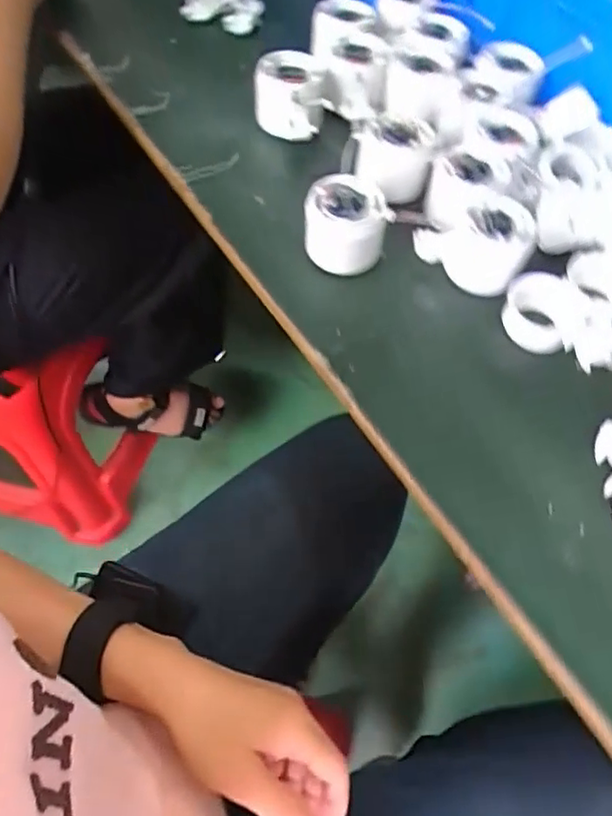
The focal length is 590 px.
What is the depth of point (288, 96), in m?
0.51
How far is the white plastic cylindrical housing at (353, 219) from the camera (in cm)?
45.6
